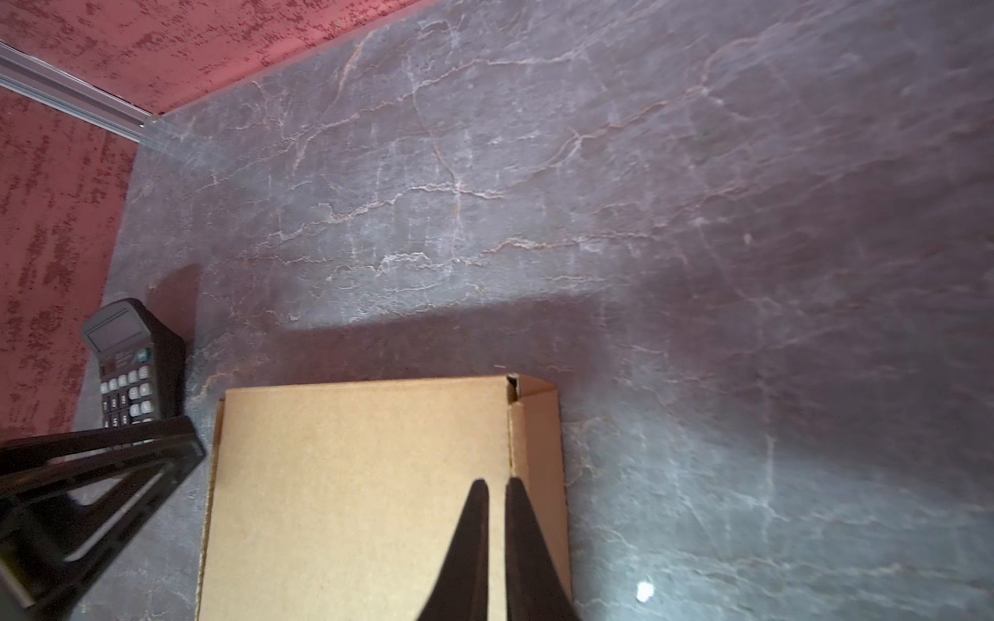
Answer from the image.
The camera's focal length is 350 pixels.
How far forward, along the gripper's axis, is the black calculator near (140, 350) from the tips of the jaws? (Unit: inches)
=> approximately 7.8 in
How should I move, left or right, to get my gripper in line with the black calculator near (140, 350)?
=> left
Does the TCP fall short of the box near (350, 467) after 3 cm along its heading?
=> yes
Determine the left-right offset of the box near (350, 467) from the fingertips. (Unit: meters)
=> left by 0.062 m
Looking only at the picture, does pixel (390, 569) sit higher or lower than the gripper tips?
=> lower
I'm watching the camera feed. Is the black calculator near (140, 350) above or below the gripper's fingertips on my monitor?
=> above
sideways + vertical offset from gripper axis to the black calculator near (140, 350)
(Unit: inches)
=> left by 12.1 in, down by 3.5 in
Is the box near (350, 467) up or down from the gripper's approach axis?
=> down
